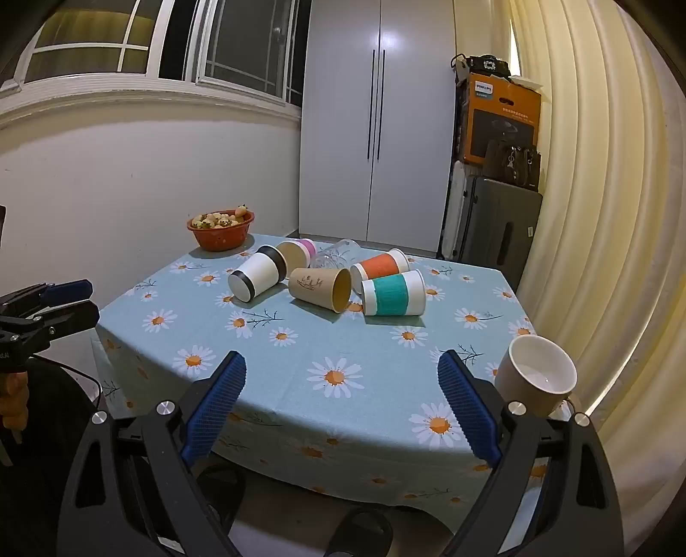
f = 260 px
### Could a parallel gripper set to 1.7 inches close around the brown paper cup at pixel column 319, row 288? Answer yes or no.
No.

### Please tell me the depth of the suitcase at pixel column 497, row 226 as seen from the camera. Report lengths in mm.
The camera is separated from the suitcase at pixel column 497, row 226 by 1088 millimetres.

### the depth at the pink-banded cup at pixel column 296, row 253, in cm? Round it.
In this image, the depth of the pink-banded cup at pixel column 296, row 253 is roughly 49 centimetres.

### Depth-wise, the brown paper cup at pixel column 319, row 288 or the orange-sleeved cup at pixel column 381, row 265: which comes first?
When the brown paper cup at pixel column 319, row 288 and the orange-sleeved cup at pixel column 381, row 265 are compared by distance to the camera, the closer is the brown paper cup.

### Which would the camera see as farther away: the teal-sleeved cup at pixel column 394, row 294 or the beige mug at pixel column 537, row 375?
Comparing the beige mug at pixel column 537, row 375 and the teal-sleeved cup at pixel column 394, row 294, the more distant object is the teal-sleeved cup.

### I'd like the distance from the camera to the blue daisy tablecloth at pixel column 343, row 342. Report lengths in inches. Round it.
The estimated depth of the blue daisy tablecloth at pixel column 343, row 342 from the camera is 14 inches.

